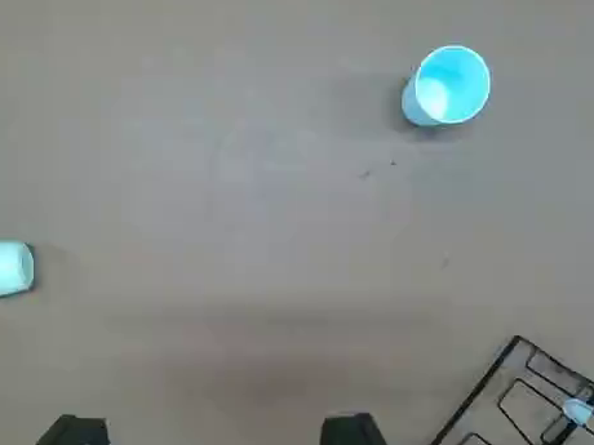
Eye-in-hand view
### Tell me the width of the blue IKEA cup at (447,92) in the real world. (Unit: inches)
3.2 in

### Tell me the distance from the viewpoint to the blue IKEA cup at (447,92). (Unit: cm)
56.1 cm

